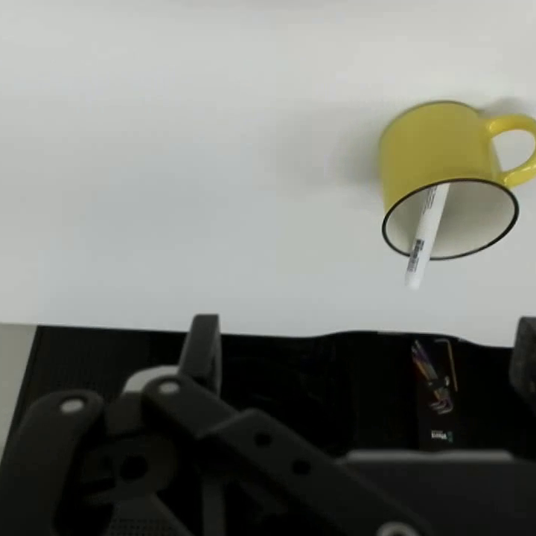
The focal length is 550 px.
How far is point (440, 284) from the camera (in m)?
0.637
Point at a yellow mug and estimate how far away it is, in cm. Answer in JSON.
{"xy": [433, 145], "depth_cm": 38.6}
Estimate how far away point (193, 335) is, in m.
0.143
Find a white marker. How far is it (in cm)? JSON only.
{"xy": [426, 236], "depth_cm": 42.1}
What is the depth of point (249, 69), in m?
0.391
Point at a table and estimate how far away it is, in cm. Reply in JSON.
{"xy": [123, 187], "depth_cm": 49.6}
